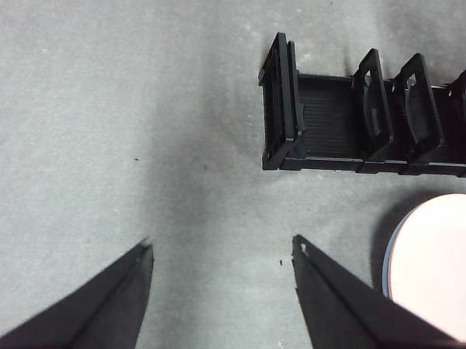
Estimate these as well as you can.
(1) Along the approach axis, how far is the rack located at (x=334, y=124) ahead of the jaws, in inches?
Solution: 11.9 inches
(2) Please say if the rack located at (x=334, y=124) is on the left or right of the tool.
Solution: right
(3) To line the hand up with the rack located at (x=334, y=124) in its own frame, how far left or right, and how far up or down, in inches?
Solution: 5.1 inches to the right / 1.3 inches down
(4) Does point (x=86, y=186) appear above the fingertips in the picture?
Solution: yes
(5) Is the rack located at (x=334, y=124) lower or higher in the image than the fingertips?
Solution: higher
